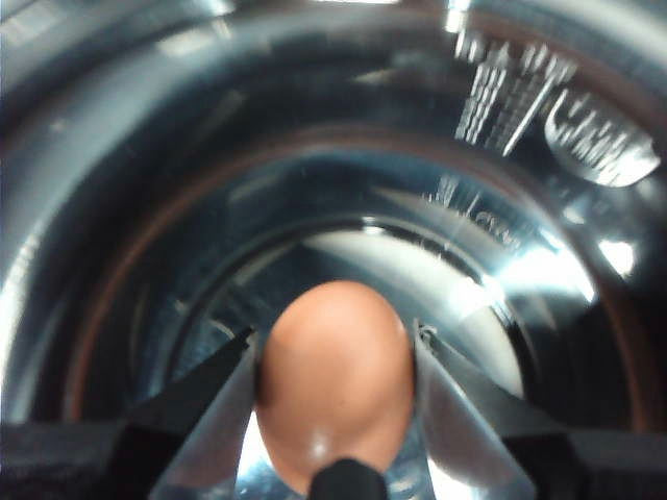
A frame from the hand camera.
range to pixel (388, 424):
4 inches
sensor-to-egg @ (334, 380) distance:
4 inches
distance from camera to pixel (287, 263):
8 inches
